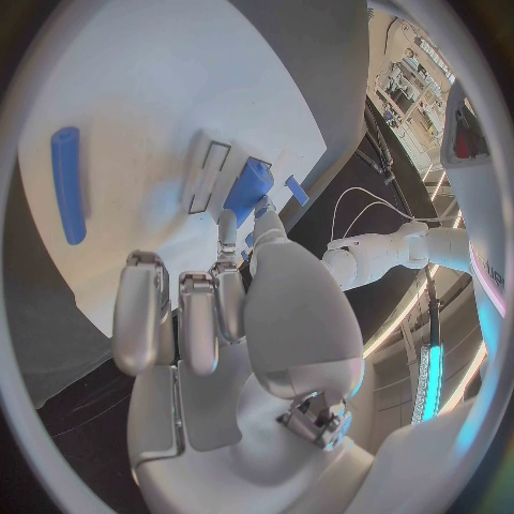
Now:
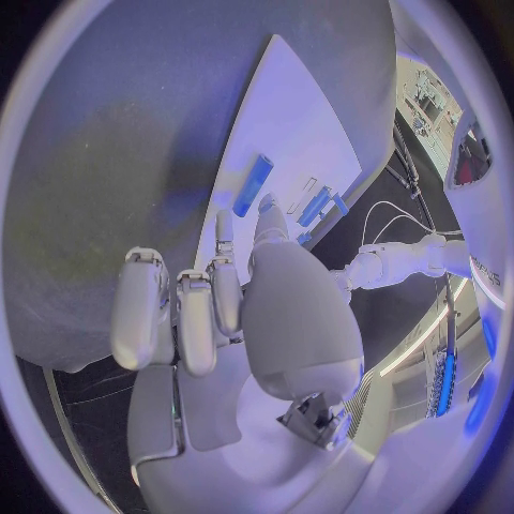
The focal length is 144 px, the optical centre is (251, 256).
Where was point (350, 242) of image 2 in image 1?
[317, 237]
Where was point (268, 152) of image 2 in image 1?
[82, 122]
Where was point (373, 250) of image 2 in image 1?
[344, 245]
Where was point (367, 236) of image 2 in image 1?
[337, 227]
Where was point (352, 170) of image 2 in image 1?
[313, 145]
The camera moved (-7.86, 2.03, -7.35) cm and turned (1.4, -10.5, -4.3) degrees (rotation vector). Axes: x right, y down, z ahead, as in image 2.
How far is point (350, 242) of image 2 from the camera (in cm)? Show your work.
Same point in image 1: (317, 237)
Lens distortion: too large to triangulate
Depth: about 67.0 cm
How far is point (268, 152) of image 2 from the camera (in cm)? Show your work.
Same point in image 1: (82, 122)
Lens distortion: too large to triangulate
Depth: about 11.2 cm
